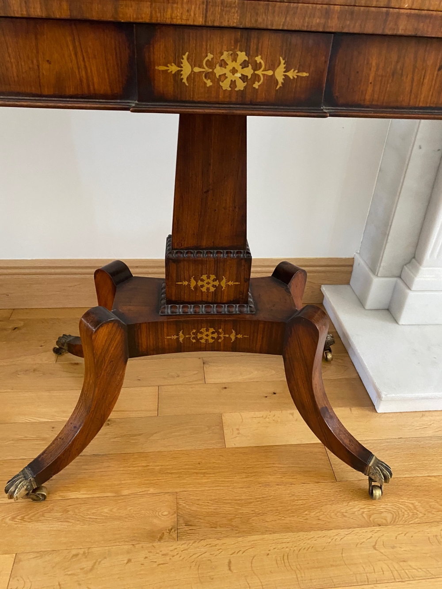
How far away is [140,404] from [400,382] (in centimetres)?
57

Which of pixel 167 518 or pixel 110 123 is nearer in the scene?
pixel 167 518

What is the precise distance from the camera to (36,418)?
97 centimetres

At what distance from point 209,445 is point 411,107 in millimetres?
689

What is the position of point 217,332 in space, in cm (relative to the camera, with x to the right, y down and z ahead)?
(-1, 7, 84)

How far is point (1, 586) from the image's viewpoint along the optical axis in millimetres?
693

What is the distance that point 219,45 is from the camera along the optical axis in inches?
19.2

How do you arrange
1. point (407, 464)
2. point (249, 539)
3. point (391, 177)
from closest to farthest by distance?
1. point (249, 539)
2. point (407, 464)
3. point (391, 177)

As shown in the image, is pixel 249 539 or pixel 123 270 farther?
pixel 123 270

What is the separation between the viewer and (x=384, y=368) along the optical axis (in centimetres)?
107

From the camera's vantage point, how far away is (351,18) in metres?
0.47

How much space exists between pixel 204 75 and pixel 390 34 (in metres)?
0.20

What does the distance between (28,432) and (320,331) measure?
62cm

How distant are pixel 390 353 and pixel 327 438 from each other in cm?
37

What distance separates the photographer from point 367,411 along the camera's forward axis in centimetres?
103

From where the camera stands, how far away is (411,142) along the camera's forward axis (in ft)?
3.38

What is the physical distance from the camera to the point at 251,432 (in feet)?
3.14

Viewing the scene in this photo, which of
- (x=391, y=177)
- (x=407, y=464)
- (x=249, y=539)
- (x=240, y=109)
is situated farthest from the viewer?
(x=391, y=177)

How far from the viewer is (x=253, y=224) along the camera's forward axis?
123 centimetres

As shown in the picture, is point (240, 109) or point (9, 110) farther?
point (9, 110)

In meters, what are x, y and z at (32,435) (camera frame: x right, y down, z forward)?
(-0.38, 0.28, 0.93)

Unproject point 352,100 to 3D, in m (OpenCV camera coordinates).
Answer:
(0.15, -0.22, 0.53)

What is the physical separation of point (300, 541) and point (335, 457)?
20 cm
